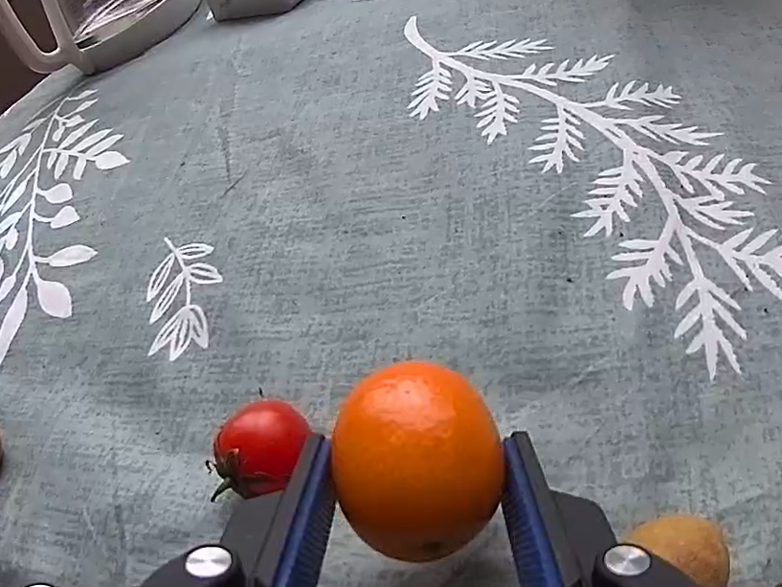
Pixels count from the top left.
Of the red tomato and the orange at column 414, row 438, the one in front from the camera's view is the orange.
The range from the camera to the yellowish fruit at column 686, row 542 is 4 inches.
